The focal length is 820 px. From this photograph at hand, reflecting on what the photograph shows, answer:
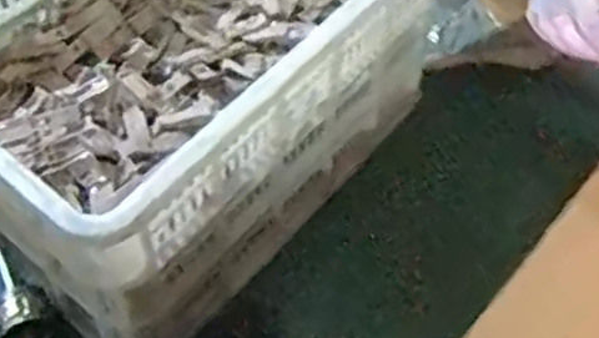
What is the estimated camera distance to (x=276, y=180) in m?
0.874

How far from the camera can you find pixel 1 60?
2.894 feet

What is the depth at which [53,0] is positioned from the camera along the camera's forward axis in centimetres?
89.6

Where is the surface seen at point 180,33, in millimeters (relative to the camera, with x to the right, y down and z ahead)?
(-151, -172, 1021)

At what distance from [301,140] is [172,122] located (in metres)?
0.137

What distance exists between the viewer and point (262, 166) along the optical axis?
0.822 metres

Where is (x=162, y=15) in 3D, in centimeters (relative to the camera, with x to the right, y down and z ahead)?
(-17.0, -19.1, 100.1)

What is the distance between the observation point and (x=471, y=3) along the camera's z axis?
1084 millimetres

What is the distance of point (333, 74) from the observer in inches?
33.24

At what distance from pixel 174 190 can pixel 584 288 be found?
0.320 meters

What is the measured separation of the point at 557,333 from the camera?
0.540 metres

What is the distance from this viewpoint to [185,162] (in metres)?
0.659

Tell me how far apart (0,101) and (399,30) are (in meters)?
0.457

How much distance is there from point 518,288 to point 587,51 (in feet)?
0.746

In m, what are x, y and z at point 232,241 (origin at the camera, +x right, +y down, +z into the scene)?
(-0.069, 0.073, 0.850)

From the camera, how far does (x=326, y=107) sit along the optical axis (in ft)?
2.890
